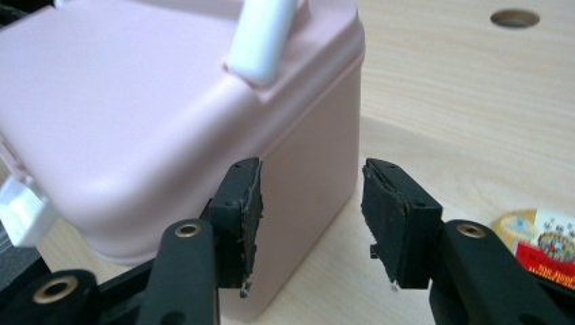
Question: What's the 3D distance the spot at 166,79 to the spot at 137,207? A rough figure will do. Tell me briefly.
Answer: Just about 49 mm.

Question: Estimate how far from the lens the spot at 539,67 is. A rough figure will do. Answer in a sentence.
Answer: The spot at 539,67 sits about 295 mm away.

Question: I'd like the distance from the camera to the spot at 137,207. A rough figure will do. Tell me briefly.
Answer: 95 mm, roughly.

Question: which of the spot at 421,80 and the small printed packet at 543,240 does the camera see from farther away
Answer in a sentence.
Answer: The spot at 421,80 is more distant.

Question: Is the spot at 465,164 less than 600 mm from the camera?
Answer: yes

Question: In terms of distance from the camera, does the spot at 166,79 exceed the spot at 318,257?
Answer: no

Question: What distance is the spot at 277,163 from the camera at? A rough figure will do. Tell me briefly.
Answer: 130 mm from the camera.

